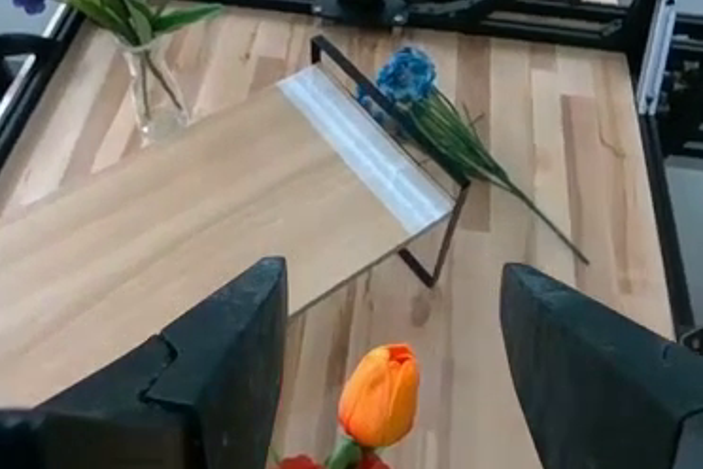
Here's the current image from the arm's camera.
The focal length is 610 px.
Set the gripper width for the orange bloom at (x=384, y=382): how wide is it? Answer in cm. Number only. Answer: 3.3
The orange bloom at (x=384, y=382) from the vase at (x=161, y=106), distance? Answer in cm. Number only. Answer: 55.2
Which is further into the scene, the vase or the orange bloom at (x=384, y=382)? Answer: vase
